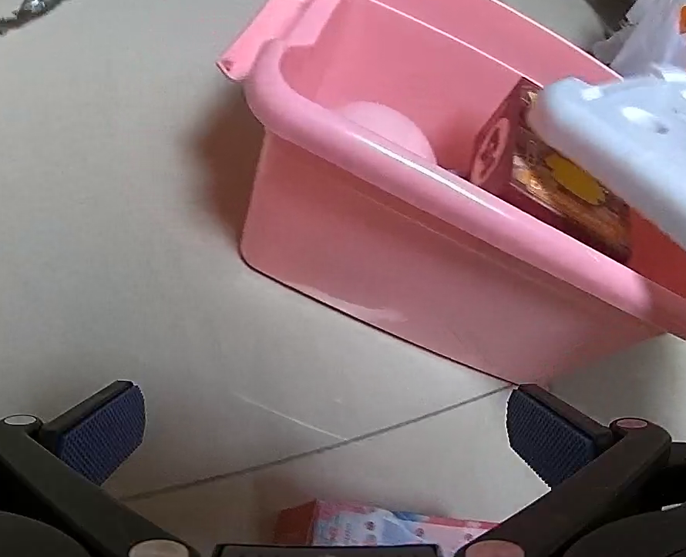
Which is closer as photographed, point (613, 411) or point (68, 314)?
point (68, 314)

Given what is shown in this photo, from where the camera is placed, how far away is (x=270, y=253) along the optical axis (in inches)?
13.41

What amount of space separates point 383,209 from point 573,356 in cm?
16.5

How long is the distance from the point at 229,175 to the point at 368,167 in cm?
19.0

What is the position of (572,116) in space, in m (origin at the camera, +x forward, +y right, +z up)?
(0.255, 0.111, 0.077)

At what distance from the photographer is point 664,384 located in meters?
0.45

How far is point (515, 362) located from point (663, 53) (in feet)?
1.51

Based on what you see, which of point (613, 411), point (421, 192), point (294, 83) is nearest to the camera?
point (421, 192)

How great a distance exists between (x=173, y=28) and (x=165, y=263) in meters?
0.23

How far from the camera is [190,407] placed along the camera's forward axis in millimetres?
312

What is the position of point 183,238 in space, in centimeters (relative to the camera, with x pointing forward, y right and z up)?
(36.1, -10.3, 2.6)

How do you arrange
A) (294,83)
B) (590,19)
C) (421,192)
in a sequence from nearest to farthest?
(421,192) → (294,83) → (590,19)

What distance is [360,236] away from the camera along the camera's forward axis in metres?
0.30

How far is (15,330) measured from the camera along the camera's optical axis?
0.962ft

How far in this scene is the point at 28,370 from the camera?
0.29 meters

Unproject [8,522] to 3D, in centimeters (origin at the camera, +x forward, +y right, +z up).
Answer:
(6.2, -4.4, -3.3)

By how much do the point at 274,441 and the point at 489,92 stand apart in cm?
27.4

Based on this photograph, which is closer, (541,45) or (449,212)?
(449,212)

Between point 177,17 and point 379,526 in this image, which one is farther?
point 177,17

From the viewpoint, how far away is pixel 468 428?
366 mm

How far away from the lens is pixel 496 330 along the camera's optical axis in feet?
1.10

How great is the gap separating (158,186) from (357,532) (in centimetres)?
25.7

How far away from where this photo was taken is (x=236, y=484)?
0.30 meters
